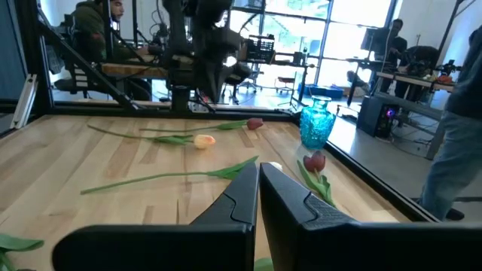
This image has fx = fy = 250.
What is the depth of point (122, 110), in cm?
69.7
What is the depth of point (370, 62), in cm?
364.7
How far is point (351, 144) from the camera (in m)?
3.009
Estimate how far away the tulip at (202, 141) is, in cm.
54.5
